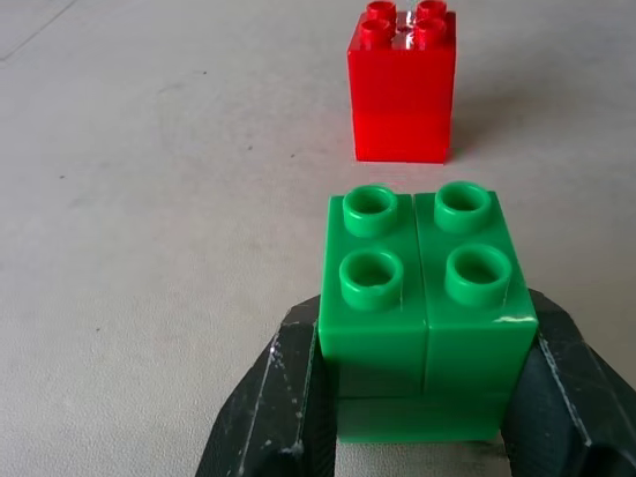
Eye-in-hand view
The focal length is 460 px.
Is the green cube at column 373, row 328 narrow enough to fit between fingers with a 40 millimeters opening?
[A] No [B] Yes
B

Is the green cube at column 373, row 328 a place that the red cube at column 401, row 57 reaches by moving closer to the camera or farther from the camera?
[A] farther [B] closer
B

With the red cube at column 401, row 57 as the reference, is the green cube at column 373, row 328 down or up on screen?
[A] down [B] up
A

